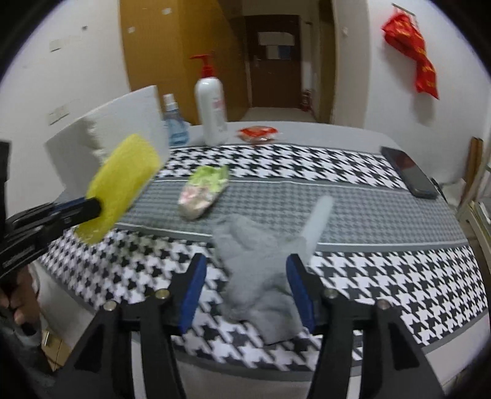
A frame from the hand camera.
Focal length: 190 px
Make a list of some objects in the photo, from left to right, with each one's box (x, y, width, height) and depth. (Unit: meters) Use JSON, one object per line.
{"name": "clear blue spray bottle", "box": [164, 94, 25, 53], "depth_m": 0.404}
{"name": "white pump bottle", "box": [191, 55, 38, 92], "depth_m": 0.307}
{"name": "gray cloth", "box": [213, 215, 96, 130], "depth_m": 0.135}
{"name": "red snack packet", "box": [239, 126, 39, 17], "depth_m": 0.358}
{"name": "red fire extinguisher", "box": [300, 90, 12, 22], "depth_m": 3.057}

